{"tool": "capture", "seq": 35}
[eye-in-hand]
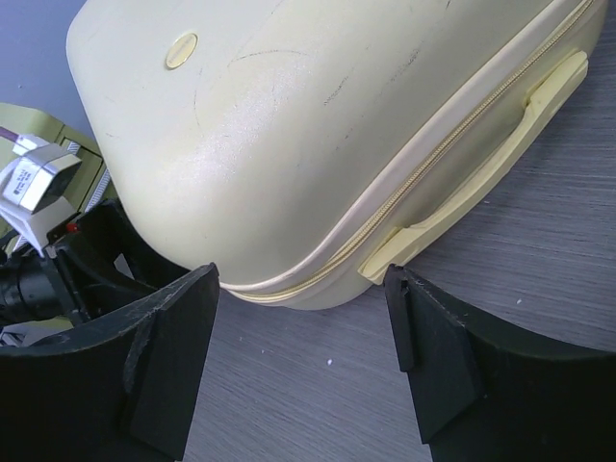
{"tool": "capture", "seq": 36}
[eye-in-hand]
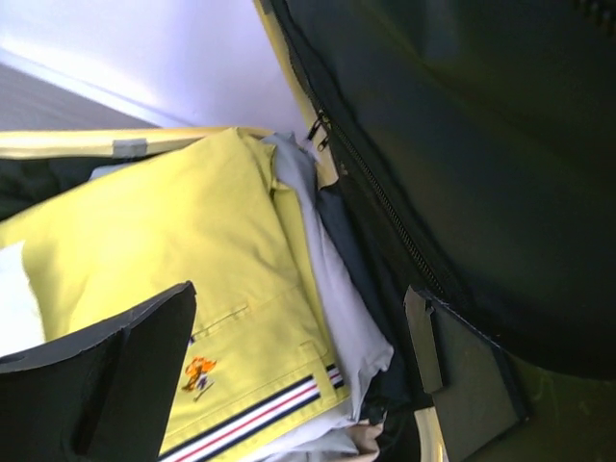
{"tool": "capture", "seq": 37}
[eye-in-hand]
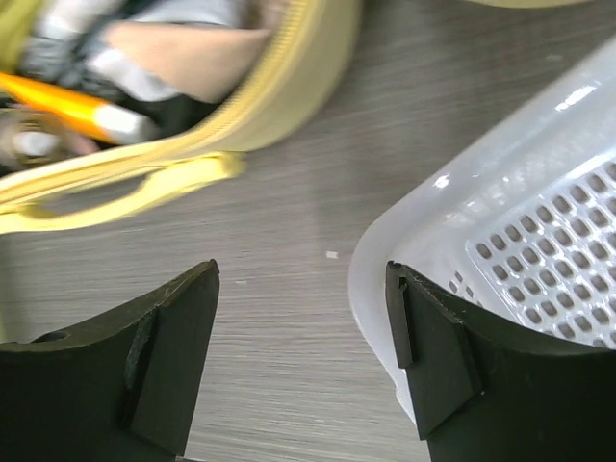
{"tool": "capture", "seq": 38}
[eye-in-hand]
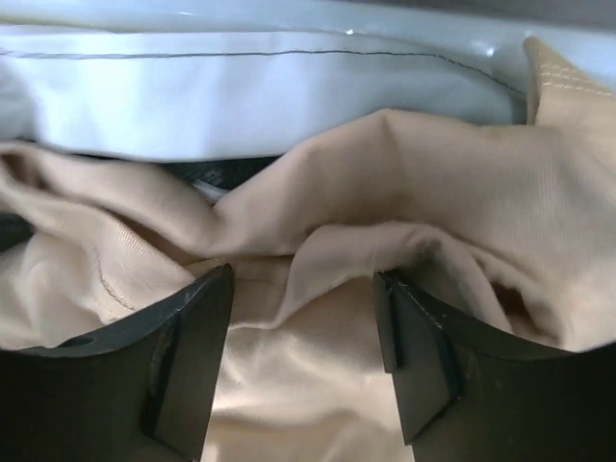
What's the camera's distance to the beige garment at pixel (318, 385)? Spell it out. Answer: six inches
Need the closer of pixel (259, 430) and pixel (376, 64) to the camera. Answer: pixel (376, 64)
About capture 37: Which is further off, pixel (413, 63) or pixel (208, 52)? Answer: pixel (413, 63)
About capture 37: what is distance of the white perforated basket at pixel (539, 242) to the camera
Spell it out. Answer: eight inches
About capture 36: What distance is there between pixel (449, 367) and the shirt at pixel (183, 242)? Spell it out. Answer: eleven inches
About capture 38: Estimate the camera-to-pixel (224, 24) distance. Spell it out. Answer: five inches
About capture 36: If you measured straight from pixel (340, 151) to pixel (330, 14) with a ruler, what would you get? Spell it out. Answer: five inches
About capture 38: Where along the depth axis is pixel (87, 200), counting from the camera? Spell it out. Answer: five inches
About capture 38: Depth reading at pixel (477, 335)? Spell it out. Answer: three inches
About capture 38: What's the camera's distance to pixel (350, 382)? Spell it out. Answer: six inches
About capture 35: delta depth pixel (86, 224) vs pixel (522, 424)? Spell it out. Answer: nine inches
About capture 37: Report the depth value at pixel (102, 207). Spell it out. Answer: nine inches
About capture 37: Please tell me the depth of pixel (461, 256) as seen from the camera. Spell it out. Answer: nine inches
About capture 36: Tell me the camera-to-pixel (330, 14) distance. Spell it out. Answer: fifteen inches
